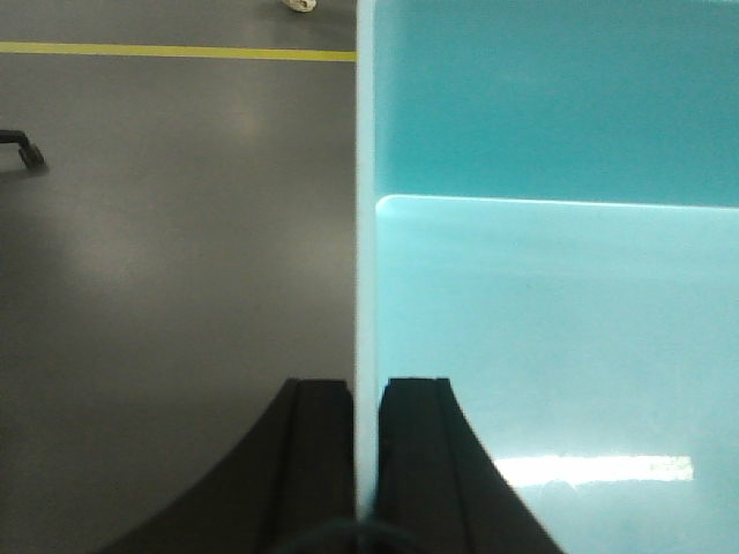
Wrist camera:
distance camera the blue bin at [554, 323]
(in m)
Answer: 0.210
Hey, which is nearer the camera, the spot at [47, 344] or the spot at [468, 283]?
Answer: spot at [468, 283]
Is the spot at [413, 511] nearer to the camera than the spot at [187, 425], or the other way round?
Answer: spot at [413, 511]
